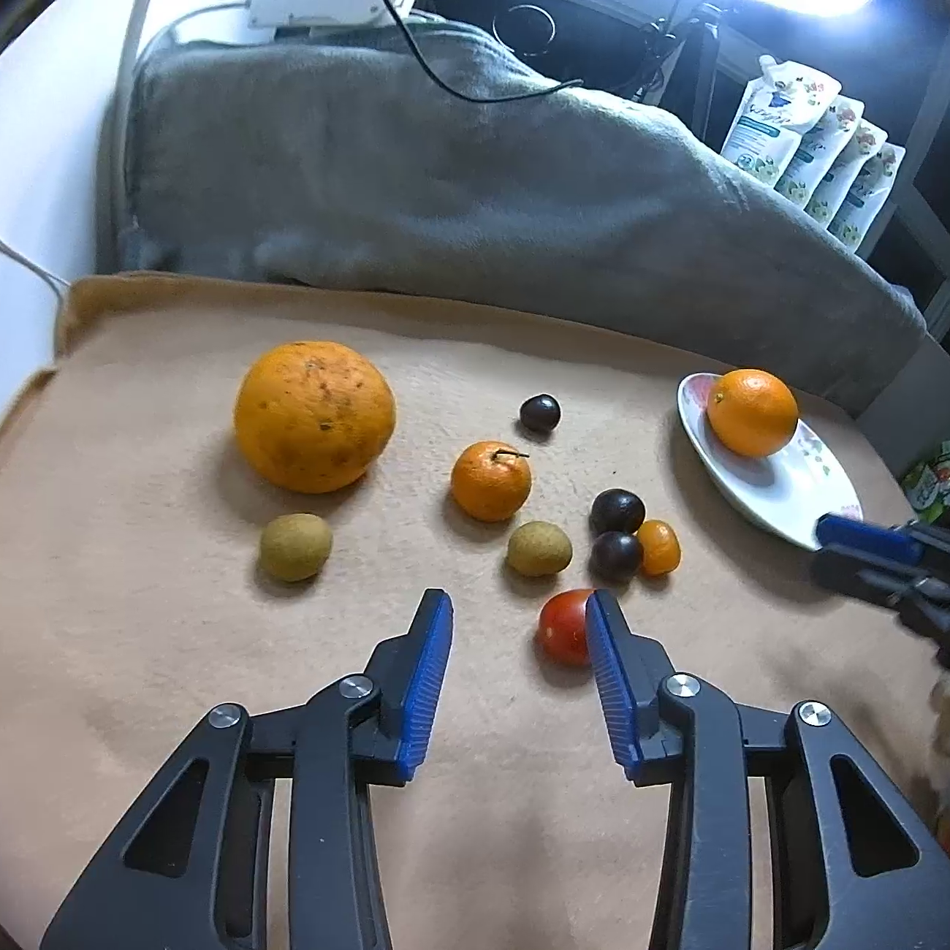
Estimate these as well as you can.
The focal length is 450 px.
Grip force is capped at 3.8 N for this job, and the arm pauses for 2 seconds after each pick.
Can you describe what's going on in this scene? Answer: A black gripper with blue ridged pads reaches over a brown covering scattered with round fruits in orange, green, dark and red. An orange sits on a white plate to the right, near part of another blue-tipped gripper. Behind them is a grey cloth, with a row of white pouches at the upper right.
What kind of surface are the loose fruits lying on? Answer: A brown, paper-like covering
How wide is the stemmed mandarin near x=490, y=481, for grasping purposes? A rough figure will do. Answer: 36 mm
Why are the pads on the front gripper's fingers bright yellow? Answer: The pads on the front gripper's fingers are blue, not yellow.
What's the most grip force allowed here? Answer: The grip force is capped at 3.8 N.
Of the two, the lone dark round fruit near x=540, y=412 and the small green-brown fruit near x=294, y=546, which one is farther back? Answer: The lone dark round fruit
